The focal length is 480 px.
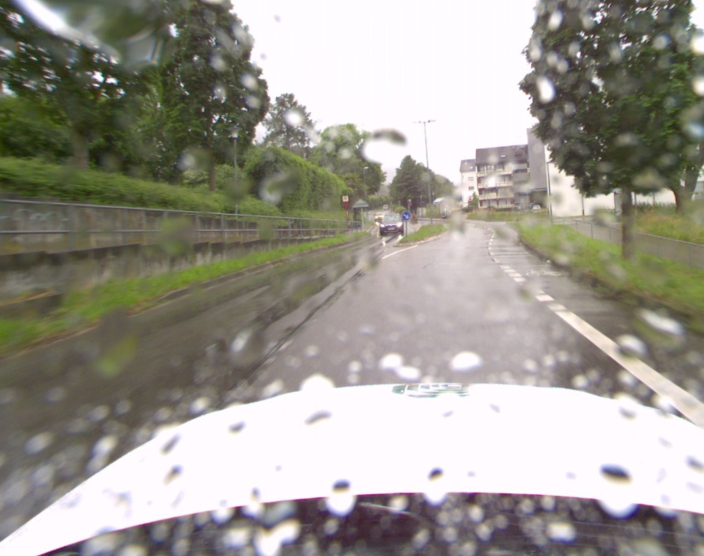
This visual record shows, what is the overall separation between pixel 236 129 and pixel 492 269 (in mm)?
14320

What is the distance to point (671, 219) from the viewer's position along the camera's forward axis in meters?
24.1

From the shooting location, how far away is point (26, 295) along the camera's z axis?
357 inches

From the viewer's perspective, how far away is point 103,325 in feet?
28.3

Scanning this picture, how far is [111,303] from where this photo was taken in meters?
9.51

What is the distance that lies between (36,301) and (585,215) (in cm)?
4433

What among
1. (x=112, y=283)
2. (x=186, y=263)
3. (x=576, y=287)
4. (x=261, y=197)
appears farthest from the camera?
(x=261, y=197)

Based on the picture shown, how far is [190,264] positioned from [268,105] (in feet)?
48.7

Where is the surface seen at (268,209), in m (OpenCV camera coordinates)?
(-4.20, -3.60, 25.47)

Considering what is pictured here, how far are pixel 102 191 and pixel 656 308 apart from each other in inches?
552

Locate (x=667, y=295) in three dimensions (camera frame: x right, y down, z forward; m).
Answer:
(4.80, 0.29, 6.73)

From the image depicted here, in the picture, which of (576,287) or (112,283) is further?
(112,283)

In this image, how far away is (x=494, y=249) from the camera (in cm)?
1732

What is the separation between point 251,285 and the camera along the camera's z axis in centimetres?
1593

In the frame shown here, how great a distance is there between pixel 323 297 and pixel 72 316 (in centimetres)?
401

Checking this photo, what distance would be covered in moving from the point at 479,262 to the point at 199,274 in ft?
24.8

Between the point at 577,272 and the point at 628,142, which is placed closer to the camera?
the point at 577,272

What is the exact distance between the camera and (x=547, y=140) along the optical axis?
1205cm

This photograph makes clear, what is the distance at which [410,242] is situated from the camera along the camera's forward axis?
826 inches

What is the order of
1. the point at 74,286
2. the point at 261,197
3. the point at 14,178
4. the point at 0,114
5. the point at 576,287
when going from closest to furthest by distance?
the point at 576,287
the point at 74,286
the point at 14,178
the point at 0,114
the point at 261,197

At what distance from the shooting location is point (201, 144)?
24.8 m

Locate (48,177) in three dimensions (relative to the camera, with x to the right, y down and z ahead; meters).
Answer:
(-7.32, -2.53, 12.73)

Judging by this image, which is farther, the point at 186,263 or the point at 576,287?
the point at 186,263
